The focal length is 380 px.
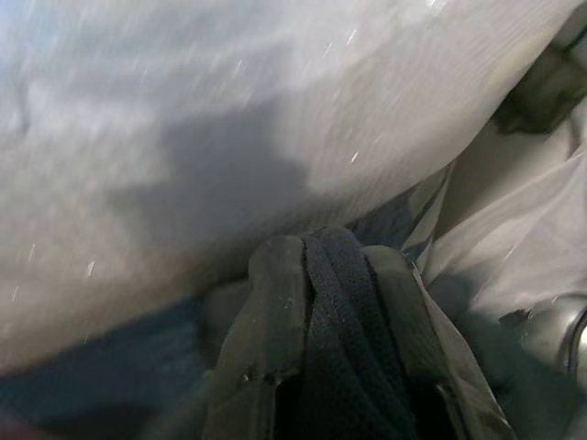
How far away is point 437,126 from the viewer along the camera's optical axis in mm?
276

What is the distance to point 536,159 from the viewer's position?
0.41 meters

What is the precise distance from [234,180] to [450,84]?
0.16 meters

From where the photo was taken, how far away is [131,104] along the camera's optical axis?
0.430 ft

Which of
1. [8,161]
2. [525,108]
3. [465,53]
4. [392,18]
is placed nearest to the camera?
[8,161]

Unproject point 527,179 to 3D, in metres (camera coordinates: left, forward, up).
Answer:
(-0.260, 0.425, 0.044)

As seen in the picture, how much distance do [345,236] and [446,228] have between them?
0.45 metres

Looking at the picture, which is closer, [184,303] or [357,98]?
[357,98]

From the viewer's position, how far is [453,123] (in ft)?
0.95

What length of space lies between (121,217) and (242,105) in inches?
2.87

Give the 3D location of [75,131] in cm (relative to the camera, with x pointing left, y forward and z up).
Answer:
(7.7, 12.8, 3.0)

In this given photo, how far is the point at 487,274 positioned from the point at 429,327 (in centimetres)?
45.7

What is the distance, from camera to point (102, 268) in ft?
0.60

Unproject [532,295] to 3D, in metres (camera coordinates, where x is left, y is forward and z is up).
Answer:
(-0.265, 0.424, -0.088)

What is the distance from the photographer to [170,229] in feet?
0.61

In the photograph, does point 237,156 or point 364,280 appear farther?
point 237,156

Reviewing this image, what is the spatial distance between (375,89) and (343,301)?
0.501 ft

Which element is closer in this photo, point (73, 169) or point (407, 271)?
point (407, 271)

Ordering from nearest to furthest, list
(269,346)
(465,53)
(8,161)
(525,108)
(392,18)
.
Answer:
(269,346) < (8,161) < (392,18) < (465,53) < (525,108)

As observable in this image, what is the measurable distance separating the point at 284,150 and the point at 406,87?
0.268ft

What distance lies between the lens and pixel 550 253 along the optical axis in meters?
0.41

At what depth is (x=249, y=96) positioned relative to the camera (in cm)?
15.4

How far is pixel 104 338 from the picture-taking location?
10.22 inches
